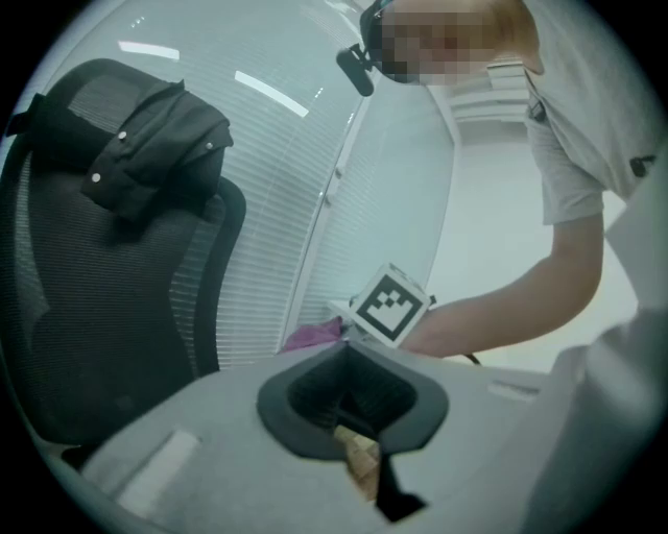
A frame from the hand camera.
From the camera, how far is point (x=471, y=247)? Round it. Use a full sentence. Answer: The z-distance from the camera to point (x=471, y=247) is 43 inches.
Depth reading at point (x=194, y=290)? Round it. Use a full sentence. Answer: Relative to the camera, point (x=194, y=290) sits at a depth of 9 inches.
How far is point (x=440, y=366) located from point (x=219, y=261)? Round it. Use a full sentence. Answer: The estimated distance from point (x=219, y=261) to point (x=440, y=366) is 15 inches.
dist point (x=194, y=290) to point (x=254, y=263)? Round it. Use a full sentence. Answer: The distance separating point (x=194, y=290) and point (x=254, y=263) is roughly 7 inches.
